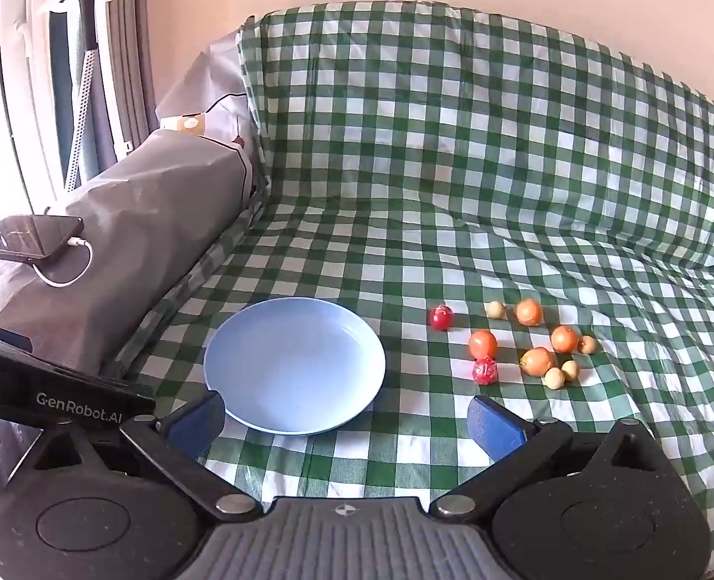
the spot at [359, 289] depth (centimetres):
53.7
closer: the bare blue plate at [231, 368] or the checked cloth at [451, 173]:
bare blue plate
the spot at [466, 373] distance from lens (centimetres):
42.3
